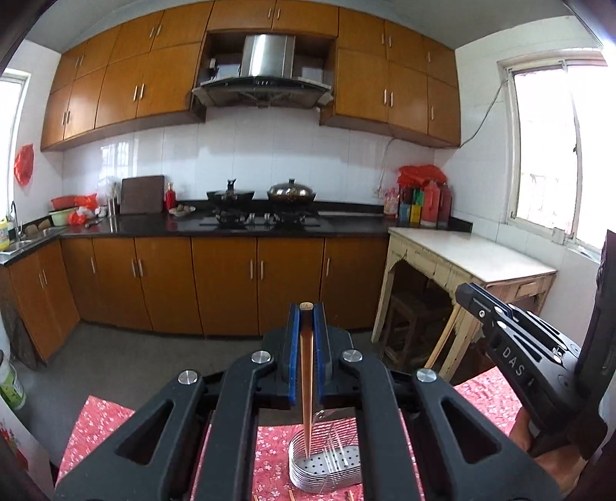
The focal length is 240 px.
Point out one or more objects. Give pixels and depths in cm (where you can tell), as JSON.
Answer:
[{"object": "cream side table", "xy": [473, 261], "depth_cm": 78.1}, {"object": "wire-sided metal utensil holder", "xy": [327, 469]}, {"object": "red floral tablecloth", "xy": [100, 428]}, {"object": "brown wooden chopstick", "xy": [307, 384]}]

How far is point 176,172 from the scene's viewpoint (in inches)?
59.59

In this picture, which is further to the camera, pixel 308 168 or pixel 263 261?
pixel 308 168

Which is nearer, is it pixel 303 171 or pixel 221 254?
pixel 221 254

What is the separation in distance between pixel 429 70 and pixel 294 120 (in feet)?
3.818

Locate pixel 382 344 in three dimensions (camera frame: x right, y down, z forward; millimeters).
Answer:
(467, 585, 1350)

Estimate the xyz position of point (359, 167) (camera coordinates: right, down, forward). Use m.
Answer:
(0.404, -0.648, 1.759)

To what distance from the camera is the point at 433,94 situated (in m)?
1.316

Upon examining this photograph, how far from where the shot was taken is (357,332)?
1.574 meters

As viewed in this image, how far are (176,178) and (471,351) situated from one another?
234.2cm

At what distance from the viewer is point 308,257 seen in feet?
4.290

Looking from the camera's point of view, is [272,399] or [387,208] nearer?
[272,399]

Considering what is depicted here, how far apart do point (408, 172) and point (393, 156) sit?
19.4 centimetres

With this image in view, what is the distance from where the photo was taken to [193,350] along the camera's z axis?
1.258 metres

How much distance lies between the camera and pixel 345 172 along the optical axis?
1.753 metres

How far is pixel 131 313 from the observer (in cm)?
121.5

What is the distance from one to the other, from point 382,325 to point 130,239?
5.326 feet

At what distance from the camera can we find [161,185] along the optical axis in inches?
57.67
